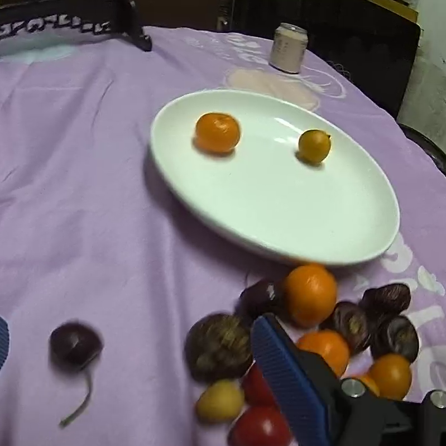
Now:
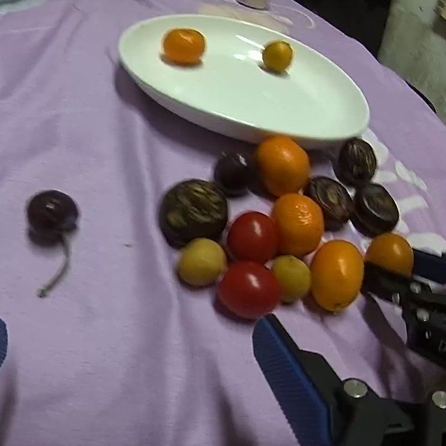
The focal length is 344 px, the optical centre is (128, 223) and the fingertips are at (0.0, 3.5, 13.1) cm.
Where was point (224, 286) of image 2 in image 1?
[239, 426]
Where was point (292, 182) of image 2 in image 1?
[319, 316]
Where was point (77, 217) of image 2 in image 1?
[100, 349]
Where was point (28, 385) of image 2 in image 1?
out of view
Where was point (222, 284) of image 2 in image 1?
[238, 424]
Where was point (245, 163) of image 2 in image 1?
[274, 295]
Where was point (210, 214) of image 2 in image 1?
[237, 357]
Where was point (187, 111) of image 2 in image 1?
[219, 227]
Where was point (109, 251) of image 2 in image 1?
[130, 383]
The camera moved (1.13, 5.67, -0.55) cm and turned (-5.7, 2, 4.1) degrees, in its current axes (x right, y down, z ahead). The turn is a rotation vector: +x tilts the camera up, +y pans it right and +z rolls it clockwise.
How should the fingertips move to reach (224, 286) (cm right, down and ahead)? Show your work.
Match in image 1: (239, 426)
Lens distortion: too large to triangulate
Estimated depth ≈ 16.3 cm
Right of the camera ≈ 4.7 cm
Down from the camera ≈ 3.1 cm
Offset = (right, down, depth) - fingertips = (4.7, 3.1, 16.3) - (0.0, 3.5, 13.1) = (4.7, -0.4, 3.2) cm
Would the fingertips close on that exact spot? no
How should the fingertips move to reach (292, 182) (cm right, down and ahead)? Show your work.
Match in image 1: (319, 316)
Lens distortion: too large to triangulate
Estimated depth ≈ 20.3 cm
Right of the camera ≈ 10.6 cm
Down from the camera ≈ -2.6 cm
Offset = (right, down, depth) - fingertips = (10.6, -2.6, 20.3) - (0.0, 3.5, 13.1) = (10.6, -6.1, 7.2) cm
Would the fingertips close on that exact spot? no
